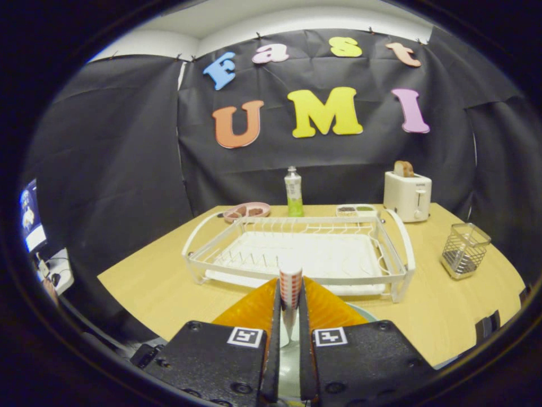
- greater camera distance (pixel 221,301, pixel 379,122): Pixel 379,122.
- viewer distance to pixel 318,103: 76.5 centimetres.
- pixel 163,137 range from camera: 89.2 centimetres.
- depth at pixel 248,328: 7.3 centimetres.
